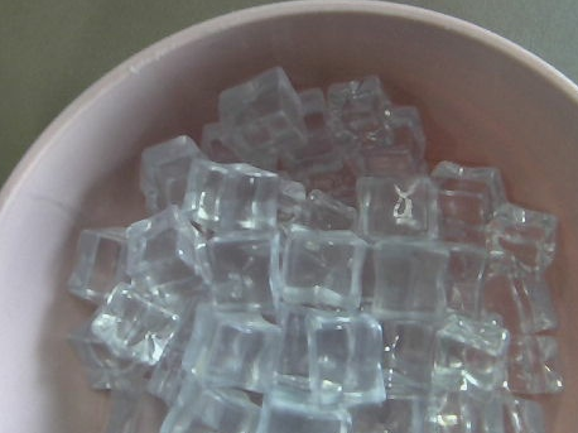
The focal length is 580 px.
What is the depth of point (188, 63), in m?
0.162
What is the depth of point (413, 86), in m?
0.196
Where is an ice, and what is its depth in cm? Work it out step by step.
Pixel: (100, 266)
Endpoints: (97, 229), (97, 303)
Apparent size = 303 - 229 = 74 px
Real size: about 2.6 cm
Distance = focal length * real size / apparent size = 580 * 2.6 / 74 = 20.4 cm
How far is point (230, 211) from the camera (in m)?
0.193
